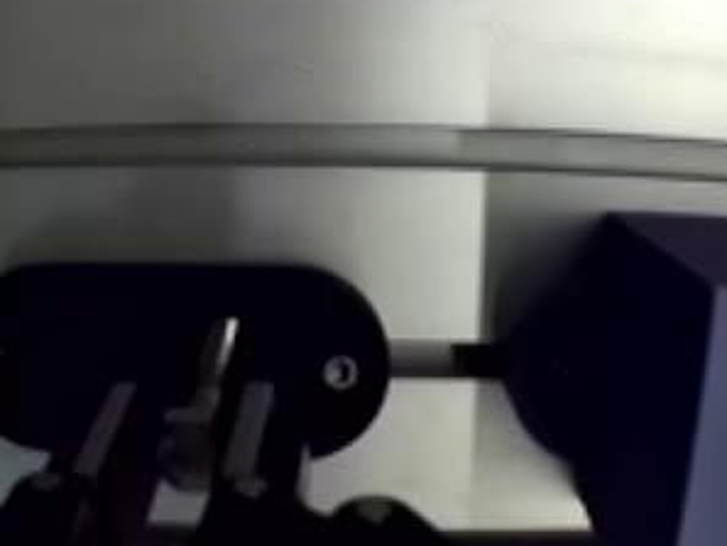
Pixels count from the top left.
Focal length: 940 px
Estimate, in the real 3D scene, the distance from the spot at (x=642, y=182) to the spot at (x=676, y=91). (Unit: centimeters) 2.3
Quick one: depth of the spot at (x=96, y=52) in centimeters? 20.3
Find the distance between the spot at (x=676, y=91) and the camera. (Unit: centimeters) 20.5
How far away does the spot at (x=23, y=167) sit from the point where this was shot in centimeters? 21.0
